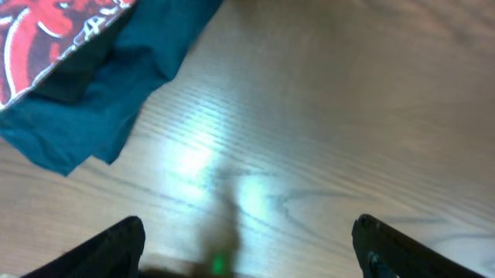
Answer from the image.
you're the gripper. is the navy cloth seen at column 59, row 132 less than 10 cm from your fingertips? no
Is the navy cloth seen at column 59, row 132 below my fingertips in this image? no
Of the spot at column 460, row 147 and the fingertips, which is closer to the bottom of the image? the fingertips
